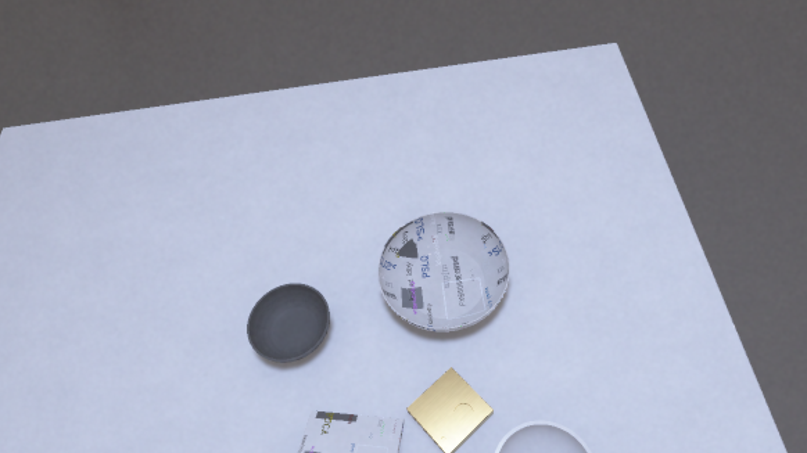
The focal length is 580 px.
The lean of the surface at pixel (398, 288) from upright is 50°.
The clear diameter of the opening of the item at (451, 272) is 6.8 inches.
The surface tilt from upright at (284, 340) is 89°.
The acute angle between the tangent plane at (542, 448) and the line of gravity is 48°.
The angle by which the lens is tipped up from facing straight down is 33°.
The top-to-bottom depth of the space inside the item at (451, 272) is 1.8 inches.
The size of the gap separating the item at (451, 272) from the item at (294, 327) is 2.9 inches.
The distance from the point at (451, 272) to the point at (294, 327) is 8.9 inches.
